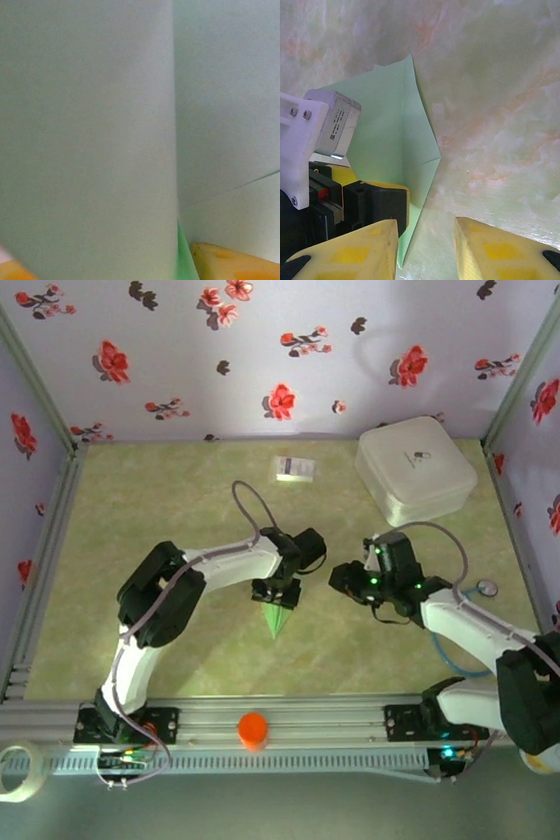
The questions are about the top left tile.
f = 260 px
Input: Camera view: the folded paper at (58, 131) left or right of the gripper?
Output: Left.
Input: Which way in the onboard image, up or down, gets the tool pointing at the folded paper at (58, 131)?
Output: Up.
